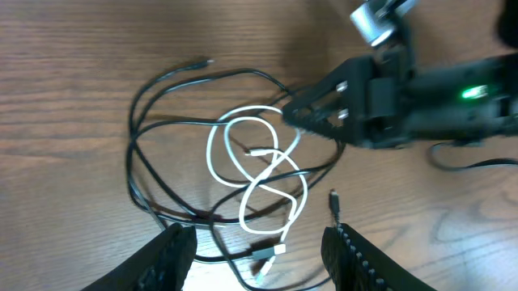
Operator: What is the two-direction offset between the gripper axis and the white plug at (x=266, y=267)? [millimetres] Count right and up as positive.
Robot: [7, -196]
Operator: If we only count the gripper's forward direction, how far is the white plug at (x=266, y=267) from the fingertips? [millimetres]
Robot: 147
